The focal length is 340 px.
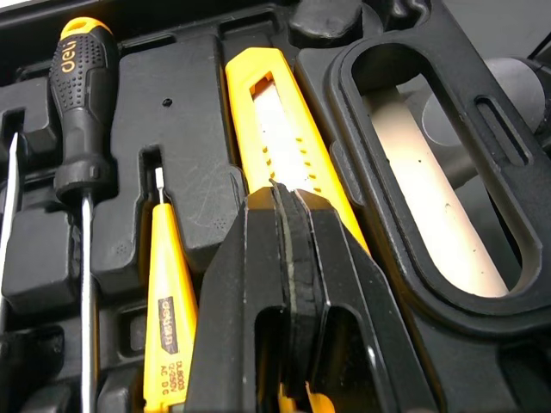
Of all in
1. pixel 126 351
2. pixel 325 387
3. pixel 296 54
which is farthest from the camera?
pixel 296 54

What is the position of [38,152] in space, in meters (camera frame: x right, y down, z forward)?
(-0.090, -0.020, 0.126)

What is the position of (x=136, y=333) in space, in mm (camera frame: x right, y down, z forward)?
(-44, 40, 106)

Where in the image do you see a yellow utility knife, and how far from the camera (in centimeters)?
(275,129), 11.3 centimeters

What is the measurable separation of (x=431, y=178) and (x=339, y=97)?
0.047m

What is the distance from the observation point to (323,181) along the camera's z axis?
0.339ft

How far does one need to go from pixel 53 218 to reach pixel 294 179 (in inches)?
3.12

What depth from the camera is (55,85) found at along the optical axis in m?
0.125

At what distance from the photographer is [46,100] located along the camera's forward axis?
0.129 m

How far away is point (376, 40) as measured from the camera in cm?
11.1

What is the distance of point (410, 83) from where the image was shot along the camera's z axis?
0.137 meters

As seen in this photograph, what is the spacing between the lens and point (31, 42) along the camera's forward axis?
0.478ft

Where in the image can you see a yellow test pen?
(173, 293)

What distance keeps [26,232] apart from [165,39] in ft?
0.329

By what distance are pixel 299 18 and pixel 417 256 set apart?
0.105m

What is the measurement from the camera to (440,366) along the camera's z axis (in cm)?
8.1

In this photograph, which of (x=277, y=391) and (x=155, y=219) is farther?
(x=155, y=219)

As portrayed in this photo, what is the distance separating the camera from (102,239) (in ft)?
0.342

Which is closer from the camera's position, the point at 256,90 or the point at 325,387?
the point at 325,387
